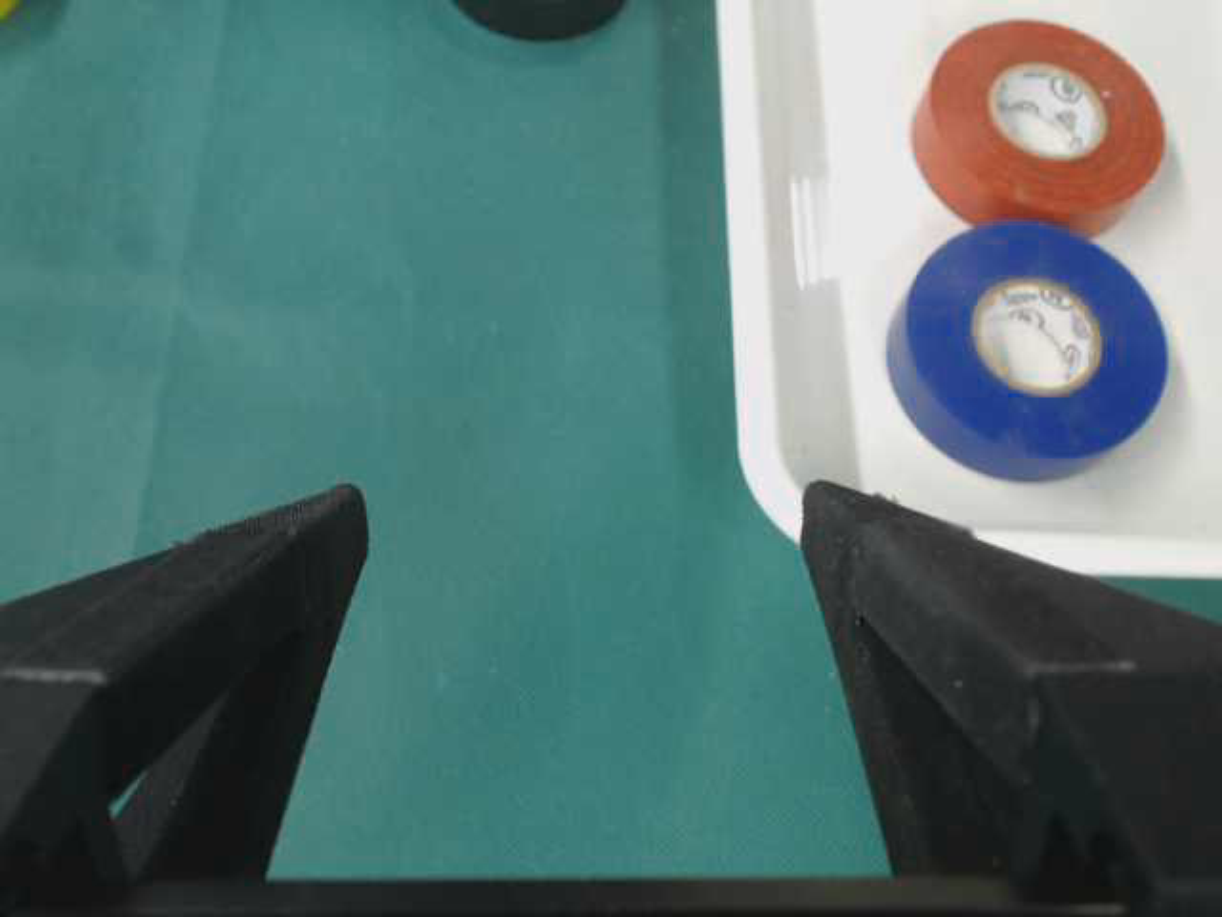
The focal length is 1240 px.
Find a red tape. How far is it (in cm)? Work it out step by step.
Location: (1041, 119)
Opposite edges: (918, 113), (1163, 138)
Apparent span = sqrt((1163 - 918)**2 + (138 - 113)**2) = 246 px
True span ~ 7.4 cm
Distance = focal length * true span / apparent span = 1240 * 7.4 / 246 = 37.3 cm
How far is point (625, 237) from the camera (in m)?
0.37
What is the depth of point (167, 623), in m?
0.10
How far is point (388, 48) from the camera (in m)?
0.39
